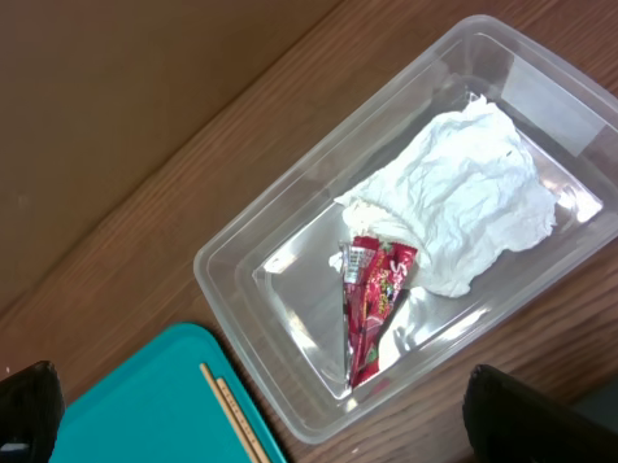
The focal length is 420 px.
best vertical move in the frame to get away from the teal tray @ (148, 420): up
Relative to the teal tray @ (148, 420), the red wrapper @ (373, 287) is on the right in the image.
Sliding the red wrapper @ (373, 287) over to the teal tray @ (148, 420) would move it in the image in this vertical direction: down.
